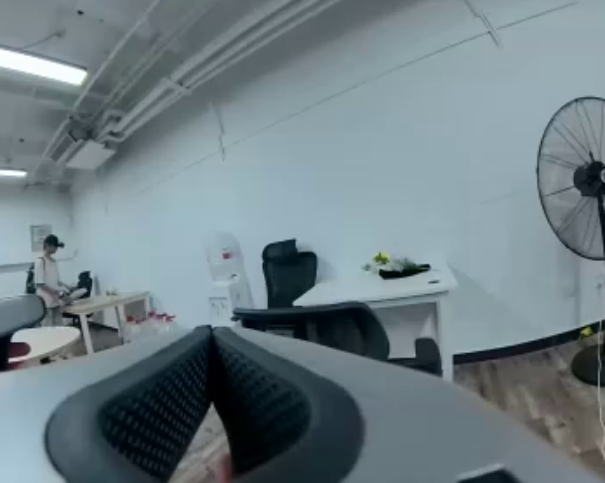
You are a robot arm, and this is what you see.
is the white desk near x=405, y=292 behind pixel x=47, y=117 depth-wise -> nope
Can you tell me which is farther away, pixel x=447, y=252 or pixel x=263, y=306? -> pixel x=263, y=306
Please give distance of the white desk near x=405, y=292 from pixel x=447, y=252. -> 0.70 m
